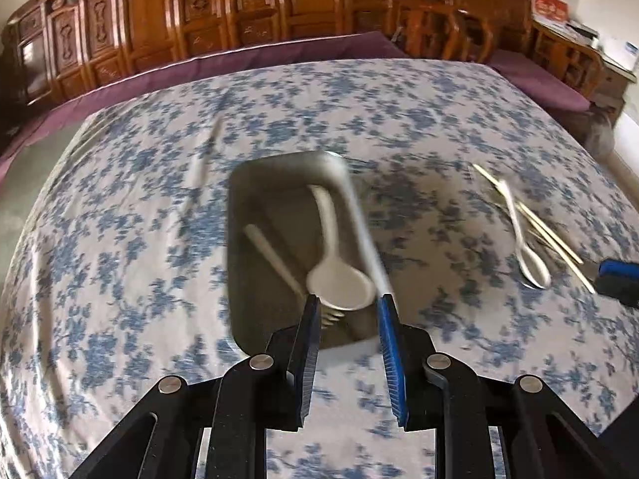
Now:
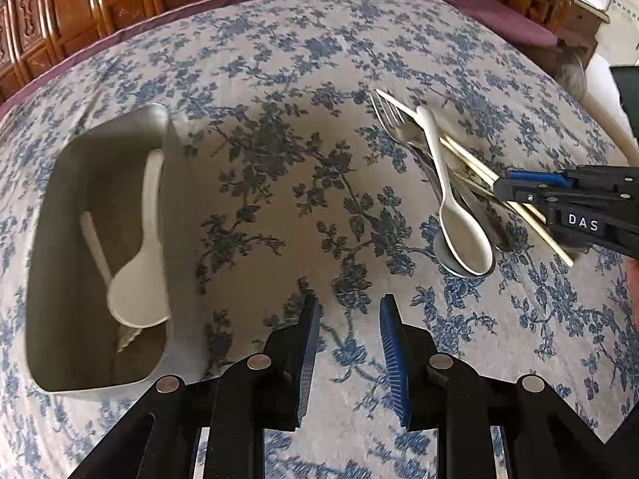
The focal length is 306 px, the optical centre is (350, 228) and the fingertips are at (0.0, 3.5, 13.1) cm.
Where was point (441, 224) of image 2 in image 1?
[518, 259]
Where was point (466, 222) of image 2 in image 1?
[533, 259]
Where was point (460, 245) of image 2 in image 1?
[530, 272]
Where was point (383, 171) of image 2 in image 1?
[480, 223]
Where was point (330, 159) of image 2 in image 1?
[447, 211]
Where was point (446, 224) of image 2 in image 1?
[521, 259]
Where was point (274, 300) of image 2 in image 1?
[425, 298]
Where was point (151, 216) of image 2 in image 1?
[332, 235]
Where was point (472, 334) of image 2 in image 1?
[538, 325]
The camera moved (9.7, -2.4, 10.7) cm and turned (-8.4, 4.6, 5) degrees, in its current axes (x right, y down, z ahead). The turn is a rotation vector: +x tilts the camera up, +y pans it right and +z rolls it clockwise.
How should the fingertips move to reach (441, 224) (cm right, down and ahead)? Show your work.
Same point in image 1: (518, 259)
Lens distortion: too large to triangulate
Estimated depth ≈ 20.2 cm
Right of the camera = (x − centre x) × depth / focal length = (441 − 350) × 20.2 / 306 = 6.0 cm
Down from the camera = (y − centre y) × depth / focal length = (224 − 228) × 20.2 / 306 = -0.3 cm
From the fingertips = (right, down, depth) − fingertips = (6.0, -0.3, 20.2) − (0.0, 3.5, 13.1) = (6.0, -3.8, 7.1) cm
Is that point where the fingertips would close? no
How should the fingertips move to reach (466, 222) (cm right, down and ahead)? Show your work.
Same point in image 1: (533, 259)
Lens distortion: too large to triangulate
Estimated depth ≈ 20.7 cm
Right of the camera ≈ 8.3 cm
Down from the camera ≈ -0.4 cm
From the fingertips = (right, down, depth) − fingertips = (8.3, -0.4, 20.7) − (0.0, 3.5, 13.1) = (8.3, -3.9, 7.6) cm
Is that point where the fingertips would close? no
